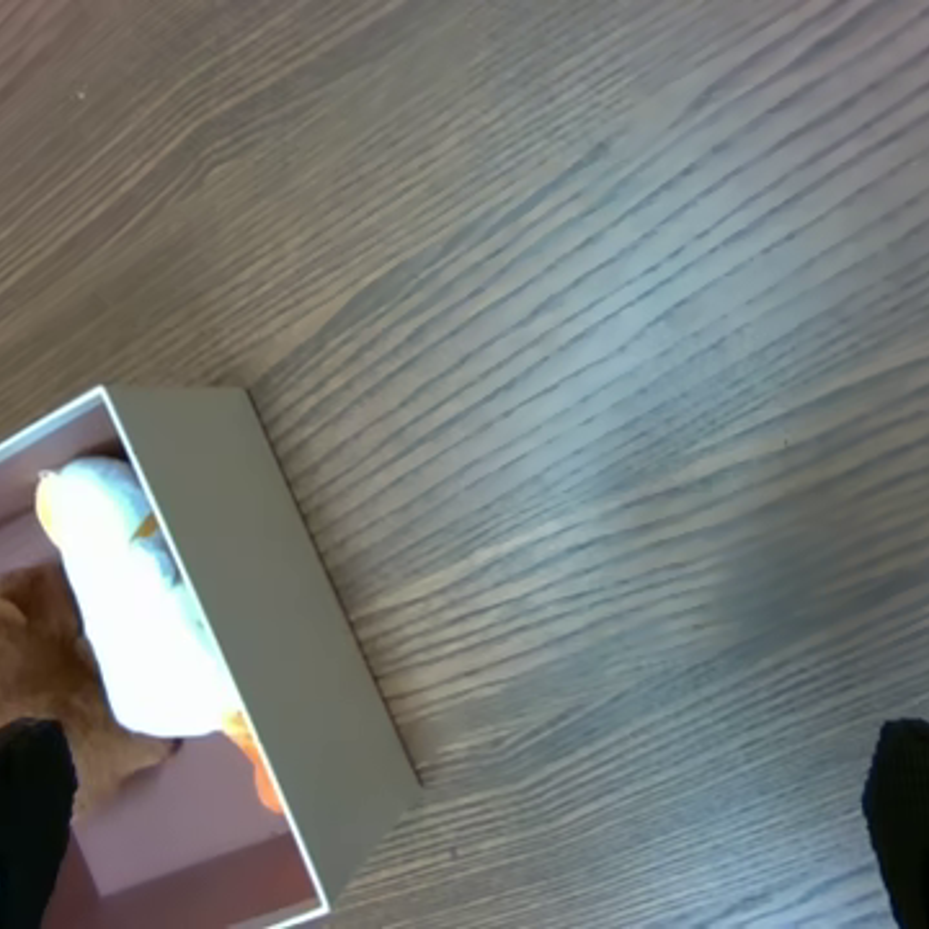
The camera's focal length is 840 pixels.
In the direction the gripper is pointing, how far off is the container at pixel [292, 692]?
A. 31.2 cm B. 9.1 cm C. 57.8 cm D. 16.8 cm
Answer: D
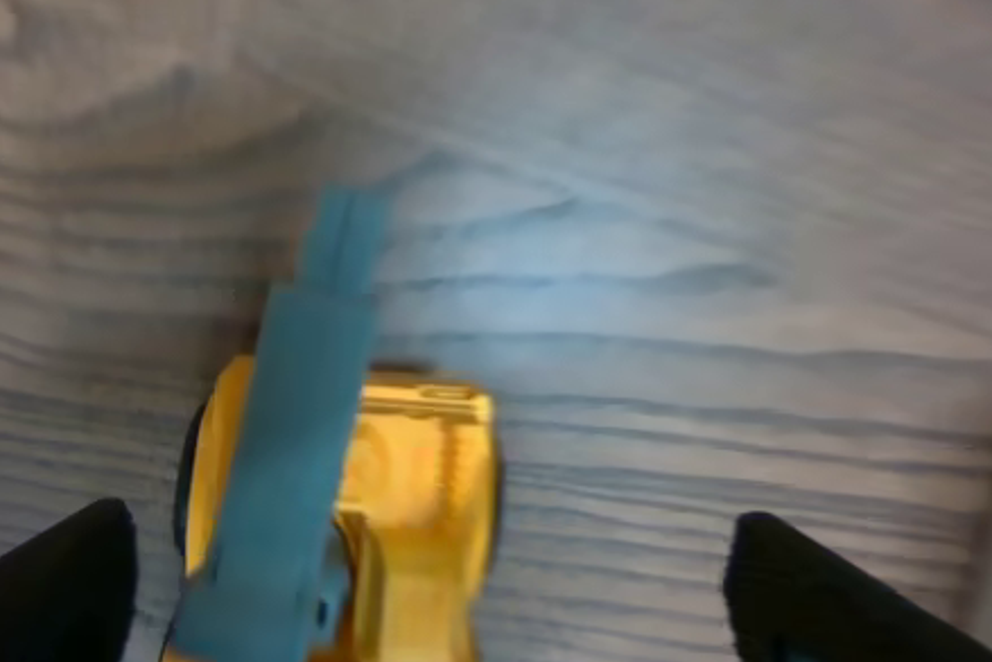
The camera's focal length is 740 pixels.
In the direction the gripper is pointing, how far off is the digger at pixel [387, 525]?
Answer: 1.5 cm
